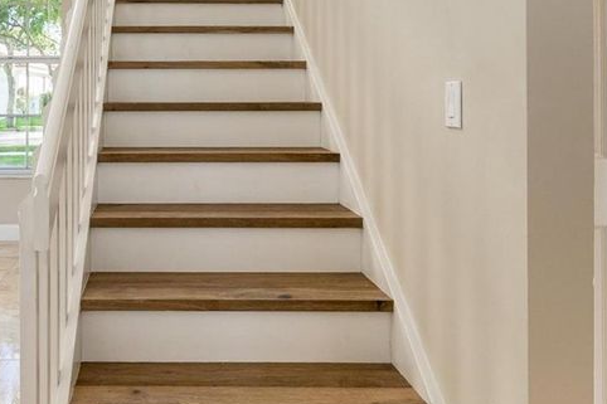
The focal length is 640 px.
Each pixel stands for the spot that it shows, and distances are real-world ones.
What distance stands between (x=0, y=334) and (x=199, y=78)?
64.8 inches

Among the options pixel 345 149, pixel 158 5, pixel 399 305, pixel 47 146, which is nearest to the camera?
pixel 47 146

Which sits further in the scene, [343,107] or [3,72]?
[3,72]

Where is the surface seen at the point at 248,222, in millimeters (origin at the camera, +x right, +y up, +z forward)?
(-199, -67, 2272)

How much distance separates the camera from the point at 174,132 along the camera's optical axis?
2741 millimetres

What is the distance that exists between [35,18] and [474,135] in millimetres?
4395

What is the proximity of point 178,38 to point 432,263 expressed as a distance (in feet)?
5.99

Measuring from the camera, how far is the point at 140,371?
1905 mm

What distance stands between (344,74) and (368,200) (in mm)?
538

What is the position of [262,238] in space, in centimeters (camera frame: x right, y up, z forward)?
(-15, -12, 231)

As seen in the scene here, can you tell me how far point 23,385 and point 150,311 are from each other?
0.65m

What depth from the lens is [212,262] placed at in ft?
7.49

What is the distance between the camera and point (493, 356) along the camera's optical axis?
1622 millimetres

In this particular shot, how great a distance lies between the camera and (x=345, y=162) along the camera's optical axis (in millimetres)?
2554

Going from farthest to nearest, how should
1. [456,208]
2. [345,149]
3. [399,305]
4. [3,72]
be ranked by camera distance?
[3,72]
[345,149]
[399,305]
[456,208]

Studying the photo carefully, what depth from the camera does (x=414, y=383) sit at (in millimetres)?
1983

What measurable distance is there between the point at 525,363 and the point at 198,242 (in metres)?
1.13

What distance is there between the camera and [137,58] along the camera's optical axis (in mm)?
3066

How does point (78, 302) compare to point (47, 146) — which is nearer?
point (47, 146)

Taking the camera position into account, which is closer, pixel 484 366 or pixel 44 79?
pixel 484 366

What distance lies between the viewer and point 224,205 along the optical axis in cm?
247

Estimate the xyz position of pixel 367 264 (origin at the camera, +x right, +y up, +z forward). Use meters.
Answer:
(0.20, -0.21, 2.34)

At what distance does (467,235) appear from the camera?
67.2 inches
